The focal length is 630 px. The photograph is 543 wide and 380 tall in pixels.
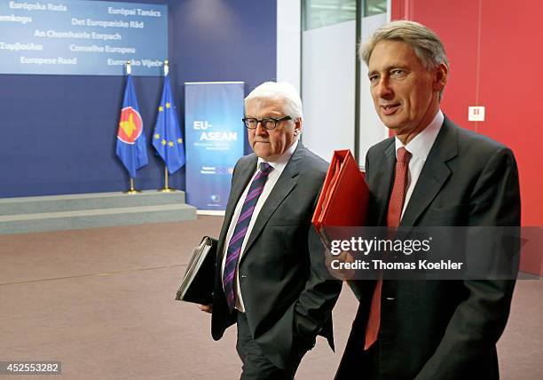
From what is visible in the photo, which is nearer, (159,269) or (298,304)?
(298,304)

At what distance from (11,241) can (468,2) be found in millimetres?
5817

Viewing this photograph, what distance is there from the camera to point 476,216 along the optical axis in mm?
1229

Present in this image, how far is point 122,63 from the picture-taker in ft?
30.5

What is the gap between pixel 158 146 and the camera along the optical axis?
942cm

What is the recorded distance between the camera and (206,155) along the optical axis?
940 cm

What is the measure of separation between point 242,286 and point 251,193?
13.5 inches

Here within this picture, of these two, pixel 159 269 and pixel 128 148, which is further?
pixel 128 148

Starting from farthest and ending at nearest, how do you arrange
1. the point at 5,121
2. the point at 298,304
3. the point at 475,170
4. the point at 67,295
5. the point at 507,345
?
the point at 5,121 → the point at 67,295 → the point at 507,345 → the point at 298,304 → the point at 475,170

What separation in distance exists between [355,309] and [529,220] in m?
2.20

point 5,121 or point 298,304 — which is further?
point 5,121

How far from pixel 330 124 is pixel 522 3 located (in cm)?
438

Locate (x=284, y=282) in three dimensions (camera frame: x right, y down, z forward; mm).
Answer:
(43, 312, 2107)

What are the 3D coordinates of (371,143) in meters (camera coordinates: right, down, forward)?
(1.43, -0.67, 8.95)

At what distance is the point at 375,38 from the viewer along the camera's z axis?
4.42ft

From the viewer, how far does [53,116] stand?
354 inches

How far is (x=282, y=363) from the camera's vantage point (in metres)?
2.05

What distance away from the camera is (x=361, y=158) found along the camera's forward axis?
361 inches

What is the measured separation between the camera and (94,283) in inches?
221

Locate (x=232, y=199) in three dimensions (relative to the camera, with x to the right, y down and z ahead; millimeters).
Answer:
(-150, 35, 2381)

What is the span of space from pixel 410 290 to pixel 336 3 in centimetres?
903

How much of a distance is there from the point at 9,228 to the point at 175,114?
2.92 meters

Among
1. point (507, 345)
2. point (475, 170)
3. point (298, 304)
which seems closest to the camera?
point (475, 170)
